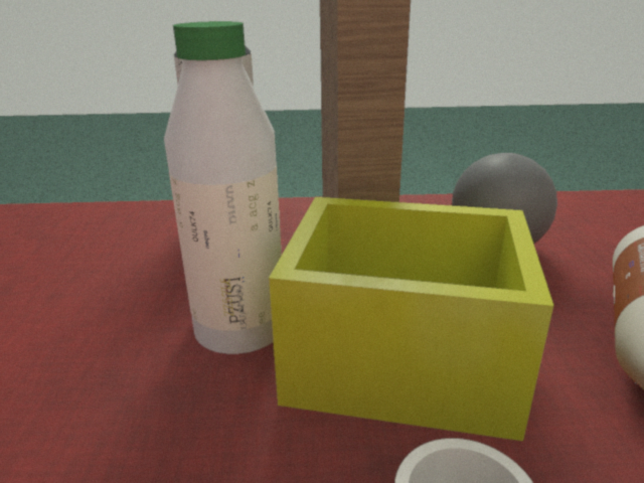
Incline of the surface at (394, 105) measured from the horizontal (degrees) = 90
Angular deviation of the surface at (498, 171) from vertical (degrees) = 57
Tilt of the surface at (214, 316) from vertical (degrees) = 0
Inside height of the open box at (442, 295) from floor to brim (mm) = 60
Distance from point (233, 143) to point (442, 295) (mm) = 108
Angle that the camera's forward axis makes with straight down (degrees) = 63
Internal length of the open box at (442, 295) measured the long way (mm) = 91
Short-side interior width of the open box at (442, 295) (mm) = 70
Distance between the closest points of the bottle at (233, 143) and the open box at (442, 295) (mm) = 13
